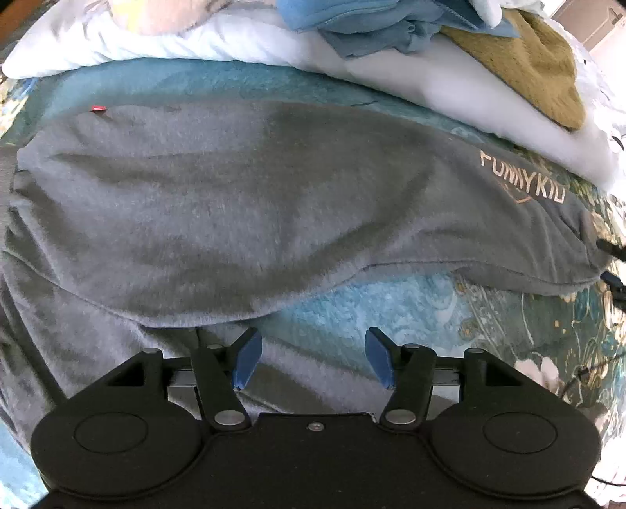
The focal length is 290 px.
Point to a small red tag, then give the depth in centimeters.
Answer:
(98, 108), 19.8 centimeters

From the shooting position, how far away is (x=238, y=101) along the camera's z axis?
249 mm

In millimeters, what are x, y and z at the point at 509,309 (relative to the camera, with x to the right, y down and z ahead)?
(188, 47, 241)

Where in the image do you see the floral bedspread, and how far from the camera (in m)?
(411, 305), 0.225 m

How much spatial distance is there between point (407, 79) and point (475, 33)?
0.15m

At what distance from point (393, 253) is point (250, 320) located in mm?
121

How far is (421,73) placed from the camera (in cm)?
25.0

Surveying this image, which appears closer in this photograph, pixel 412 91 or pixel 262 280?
pixel 262 280

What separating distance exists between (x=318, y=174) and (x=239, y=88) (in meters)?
0.13

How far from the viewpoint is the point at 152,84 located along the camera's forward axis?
23.8cm

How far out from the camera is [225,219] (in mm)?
221

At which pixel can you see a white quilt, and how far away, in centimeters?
[391, 70], 24.9 centimeters

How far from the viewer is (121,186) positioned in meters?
0.21

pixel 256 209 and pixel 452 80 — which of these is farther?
pixel 452 80

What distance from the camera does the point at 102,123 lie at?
8.63 inches

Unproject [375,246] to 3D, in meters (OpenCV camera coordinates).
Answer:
(0.043, -0.012, 0.222)

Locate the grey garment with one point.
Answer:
[242, 211]

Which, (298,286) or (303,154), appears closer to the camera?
(298,286)

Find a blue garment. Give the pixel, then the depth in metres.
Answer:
[375, 27], 0.214 metres

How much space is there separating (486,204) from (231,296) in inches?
10.23

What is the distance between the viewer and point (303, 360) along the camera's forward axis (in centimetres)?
20.1

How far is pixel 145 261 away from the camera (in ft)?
0.66
